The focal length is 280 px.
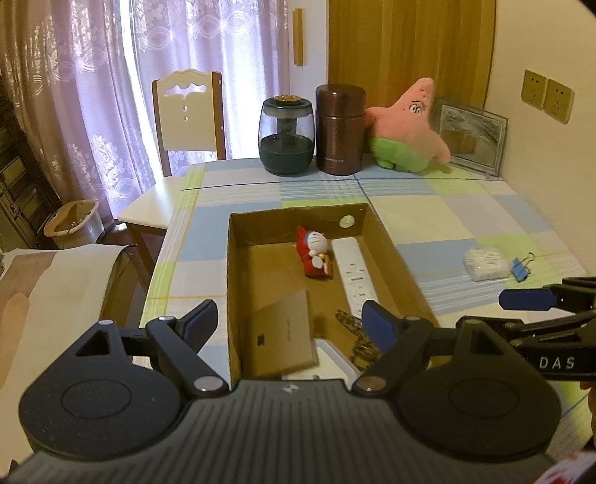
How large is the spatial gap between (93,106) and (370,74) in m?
1.473

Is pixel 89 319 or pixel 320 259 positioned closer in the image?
pixel 320 259

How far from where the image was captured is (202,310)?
0.123 metres

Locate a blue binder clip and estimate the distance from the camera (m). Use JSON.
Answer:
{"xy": [521, 268], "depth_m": 0.354}

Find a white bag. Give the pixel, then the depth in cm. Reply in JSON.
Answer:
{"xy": [486, 263], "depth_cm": 35.9}

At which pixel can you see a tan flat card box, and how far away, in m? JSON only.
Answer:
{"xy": [281, 337], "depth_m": 0.271}

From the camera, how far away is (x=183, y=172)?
1.460 m

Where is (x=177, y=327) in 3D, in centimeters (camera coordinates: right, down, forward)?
(-4.6, 3.7, 10.1)

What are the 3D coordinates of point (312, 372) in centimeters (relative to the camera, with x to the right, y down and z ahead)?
(2.1, 12.8, 24.0)

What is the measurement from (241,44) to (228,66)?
141 mm

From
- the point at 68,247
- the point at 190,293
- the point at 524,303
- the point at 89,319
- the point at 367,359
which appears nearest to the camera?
the point at 524,303

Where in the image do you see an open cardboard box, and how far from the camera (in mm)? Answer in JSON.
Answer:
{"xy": [387, 238], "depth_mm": 365}

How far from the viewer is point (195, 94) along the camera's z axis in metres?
1.051

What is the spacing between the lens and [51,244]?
1281mm

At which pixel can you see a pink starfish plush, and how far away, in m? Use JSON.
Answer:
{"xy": [408, 128], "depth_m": 0.543}

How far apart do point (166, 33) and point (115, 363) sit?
1542 mm

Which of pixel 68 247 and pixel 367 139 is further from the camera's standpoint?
pixel 68 247

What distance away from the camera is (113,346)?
0.225ft

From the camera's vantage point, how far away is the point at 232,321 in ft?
0.915

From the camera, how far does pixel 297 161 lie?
0.584 m

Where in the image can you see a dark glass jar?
[286, 136]

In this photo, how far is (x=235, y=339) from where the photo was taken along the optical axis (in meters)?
0.269

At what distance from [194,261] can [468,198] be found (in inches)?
22.88
